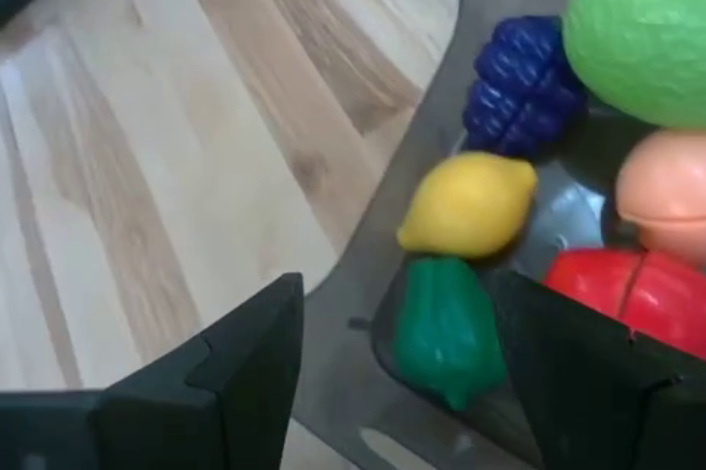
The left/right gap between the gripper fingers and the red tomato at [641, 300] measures 81 millimeters right.
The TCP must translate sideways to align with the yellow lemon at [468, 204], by 35 millimeters right.
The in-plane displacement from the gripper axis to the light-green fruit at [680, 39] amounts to 90 millimeters right and 52 millimeters up.
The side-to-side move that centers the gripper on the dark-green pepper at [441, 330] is 22 millimeters right.
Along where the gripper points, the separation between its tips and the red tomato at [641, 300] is 36 millimeters.
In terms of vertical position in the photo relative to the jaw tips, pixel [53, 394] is further down.
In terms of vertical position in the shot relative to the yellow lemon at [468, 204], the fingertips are further down.
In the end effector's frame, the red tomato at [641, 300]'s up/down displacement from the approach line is 26 millimeters down.
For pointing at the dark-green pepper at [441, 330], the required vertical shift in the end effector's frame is down.
